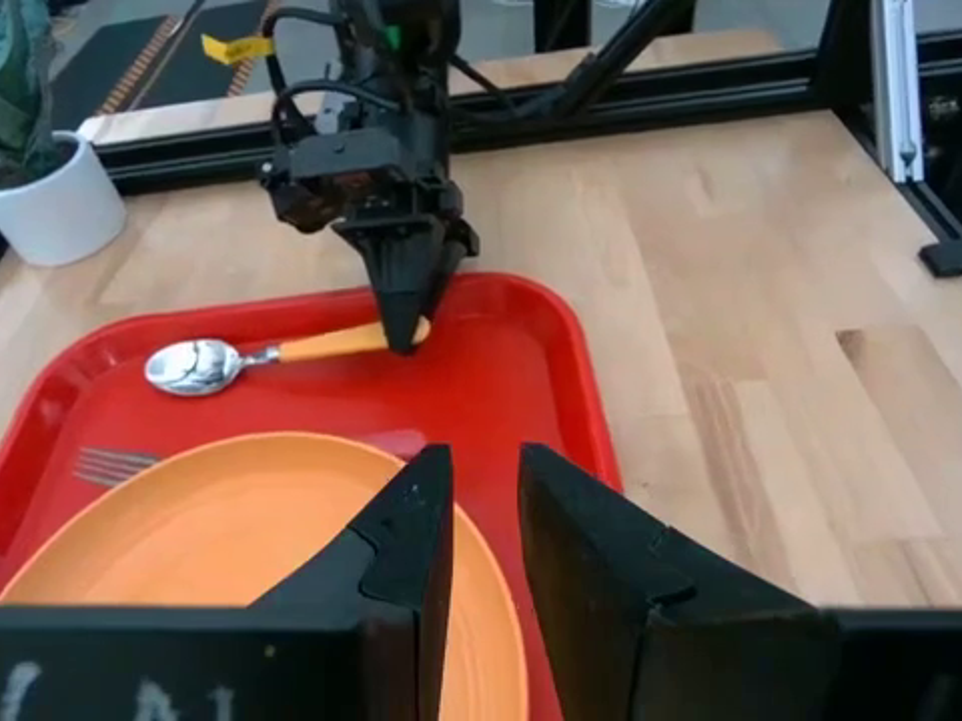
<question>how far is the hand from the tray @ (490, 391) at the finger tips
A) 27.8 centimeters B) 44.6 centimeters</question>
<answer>A) 27.8 centimeters</answer>
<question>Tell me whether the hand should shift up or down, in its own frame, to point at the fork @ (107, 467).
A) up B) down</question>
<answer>B) down</answer>
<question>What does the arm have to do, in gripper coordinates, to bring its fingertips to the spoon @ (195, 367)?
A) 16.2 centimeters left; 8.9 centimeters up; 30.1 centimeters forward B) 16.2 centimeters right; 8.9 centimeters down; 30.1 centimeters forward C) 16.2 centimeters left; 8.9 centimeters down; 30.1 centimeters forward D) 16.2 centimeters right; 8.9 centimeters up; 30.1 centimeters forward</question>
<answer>C) 16.2 centimeters left; 8.9 centimeters down; 30.1 centimeters forward</answer>
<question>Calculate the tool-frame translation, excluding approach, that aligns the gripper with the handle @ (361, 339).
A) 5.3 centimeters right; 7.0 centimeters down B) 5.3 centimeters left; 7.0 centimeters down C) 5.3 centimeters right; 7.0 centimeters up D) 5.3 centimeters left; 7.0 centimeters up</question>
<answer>B) 5.3 centimeters left; 7.0 centimeters down</answer>
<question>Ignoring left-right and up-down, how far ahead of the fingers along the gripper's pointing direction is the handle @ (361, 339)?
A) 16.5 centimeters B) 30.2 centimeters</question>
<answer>B) 30.2 centimeters</answer>
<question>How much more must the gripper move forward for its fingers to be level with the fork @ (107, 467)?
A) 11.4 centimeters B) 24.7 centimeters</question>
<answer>B) 24.7 centimeters</answer>
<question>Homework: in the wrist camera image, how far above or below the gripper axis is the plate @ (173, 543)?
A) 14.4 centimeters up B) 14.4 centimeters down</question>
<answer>B) 14.4 centimeters down</answer>
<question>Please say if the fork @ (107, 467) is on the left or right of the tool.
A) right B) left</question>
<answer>B) left</answer>
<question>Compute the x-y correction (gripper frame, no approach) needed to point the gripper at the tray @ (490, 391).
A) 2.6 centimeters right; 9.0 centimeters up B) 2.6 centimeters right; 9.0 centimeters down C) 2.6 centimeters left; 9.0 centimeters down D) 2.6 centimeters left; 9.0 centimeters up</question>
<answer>B) 2.6 centimeters right; 9.0 centimeters down</answer>
